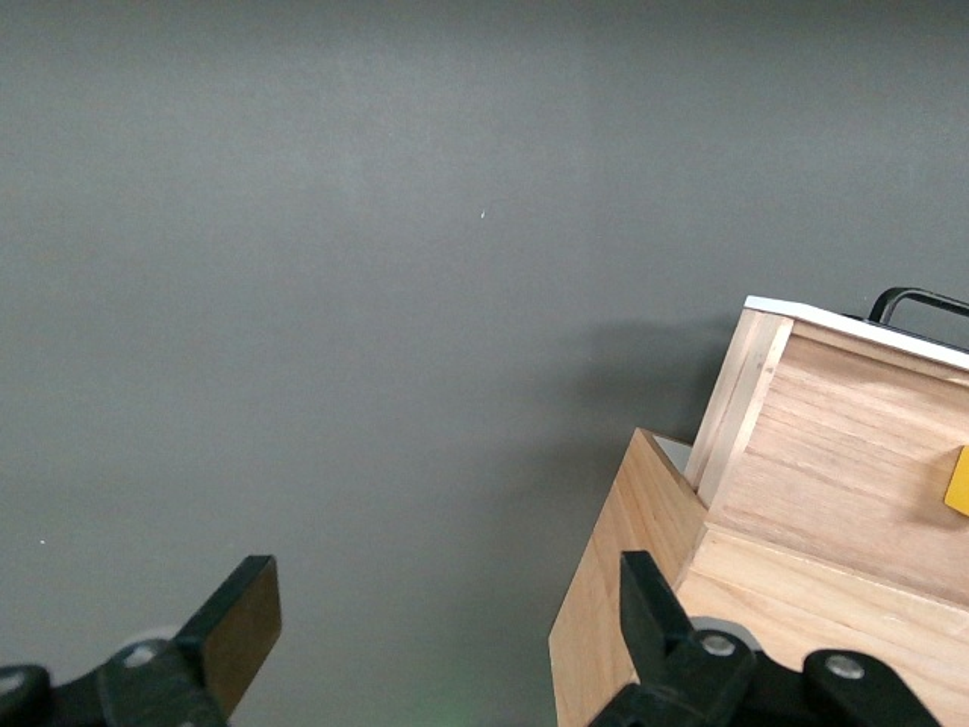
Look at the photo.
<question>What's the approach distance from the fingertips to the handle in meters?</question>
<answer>0.242 m</answer>
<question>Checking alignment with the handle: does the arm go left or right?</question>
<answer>right</answer>
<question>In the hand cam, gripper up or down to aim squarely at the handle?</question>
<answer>up</answer>
